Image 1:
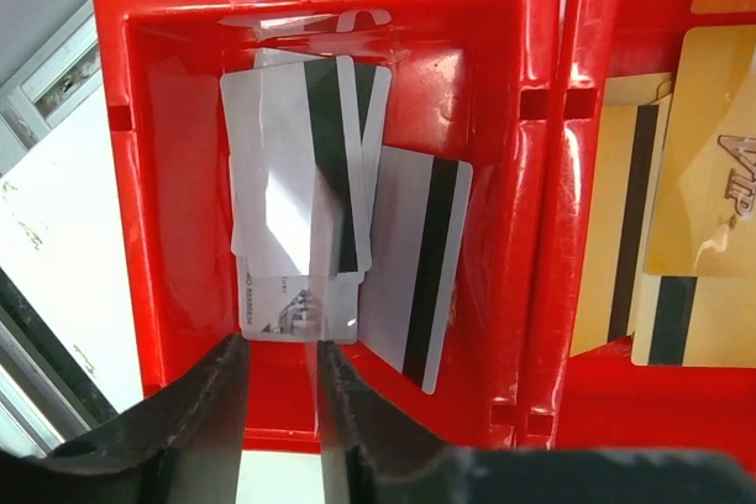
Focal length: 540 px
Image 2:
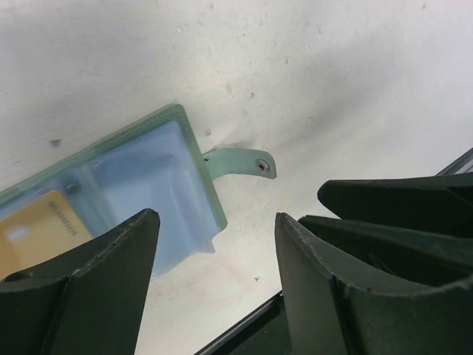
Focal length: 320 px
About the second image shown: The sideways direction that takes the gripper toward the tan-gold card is left.
